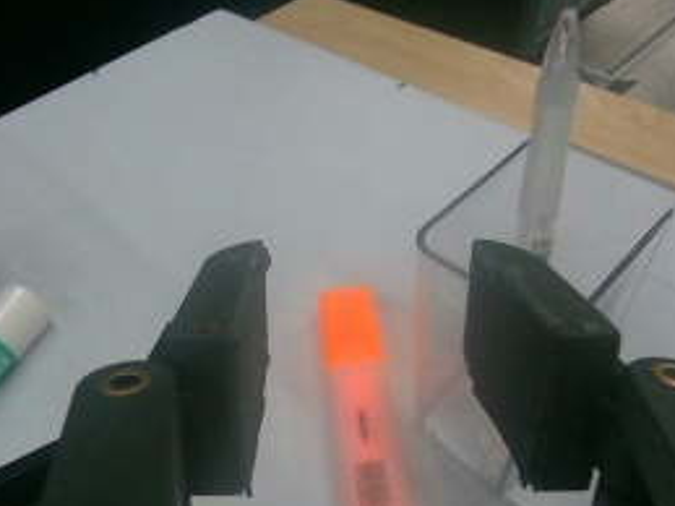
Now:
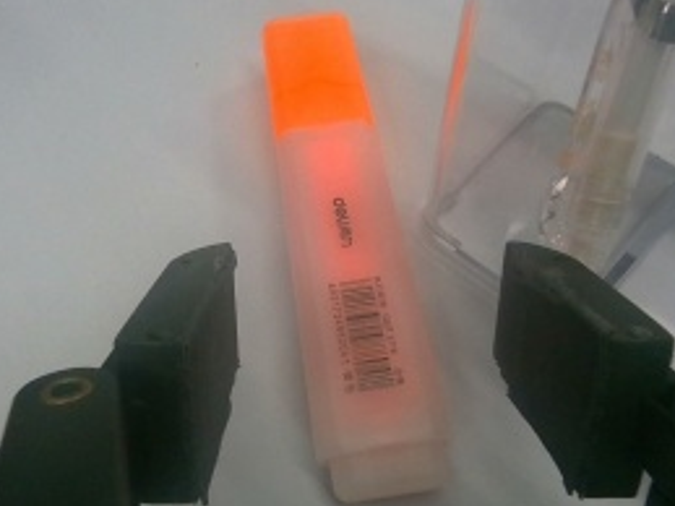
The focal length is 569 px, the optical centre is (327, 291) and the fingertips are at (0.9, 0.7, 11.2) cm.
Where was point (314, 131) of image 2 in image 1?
[348, 365]
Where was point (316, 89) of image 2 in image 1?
[350, 338]
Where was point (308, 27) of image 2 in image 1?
[347, 298]
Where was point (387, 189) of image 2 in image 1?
[391, 404]
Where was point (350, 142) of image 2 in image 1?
[370, 373]
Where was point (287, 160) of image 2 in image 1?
[332, 383]
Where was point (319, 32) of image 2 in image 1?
[353, 301]
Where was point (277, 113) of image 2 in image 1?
[327, 352]
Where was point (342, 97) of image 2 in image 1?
[366, 343]
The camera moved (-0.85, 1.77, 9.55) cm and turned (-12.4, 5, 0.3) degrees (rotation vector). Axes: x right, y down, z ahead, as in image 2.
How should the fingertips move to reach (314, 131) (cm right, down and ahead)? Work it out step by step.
Match in image 1: (348, 365)
Lens distortion: small
Without the rotation = (348, 365) rotated by (12.4, -5, -0.3) degrees = (298, 241)
Parallax in y = 241 - 131 = 110 px
Pixels from centre = 241 - 291 = -50 px
Depth = (focal length * move down - pixels from centre * move ahead) / parallax = (569 * 1.77 - (-50) * 9.55) / 110 = (1007.13 - (-477.5)) / 110 = 1484.63 / 110 = 13.5 cm
Right of the camera = (x - centre x) * depth / focal length = (314 - 327) * 13.5 / 569 = -0.3 cm
Down from the camera = (y - centre y) * depth / focal length = (131 - 291) * 13.5 / 569 = -3.8 cm
From the fingertips = (right, down, depth) - fingertips = (-0.3, -3.8, 13.5) - (0.9, 0.7, 11.2) = (-1.2, -4.5, 2.3) cm
Would the fingertips close on that exact spot? no
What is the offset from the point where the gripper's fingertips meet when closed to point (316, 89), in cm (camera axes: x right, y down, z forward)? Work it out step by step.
Match in image 1: (350, 338)
Lens distortion: small
Without the rotation = (350, 338) rotated by (12.4, -5, -0.3) degrees = (300, 214)
Parallax in y = 214 - 89 = 125 px
Pixels from centre = 214 - 291 = -77 px
Depth = (focal length * move down - pixels from centre * move ahead) / parallax = (569 * 1.77 - (-77) * 9.55) / 125 = (1007.13 - (-735.35)) / 125 = 1742.48 / 125 = 13.9 cm
Right of the camera = (x - centre x) * depth / focal length = (316 - 327) * 13.9 / 569 = -0.3 cm
Down from the camera = (y - centre y) * depth / focal length = (89 - 291) * 13.9 / 569 = -4.9 cm
From the fingertips = (right, down, depth) - fingertips = (-0.3, -4.9, 13.9) - (0.9, 0.7, 11.2) = (-1.2, -5.6, 2.7) cm
Would the fingertips close on that exact spot? no
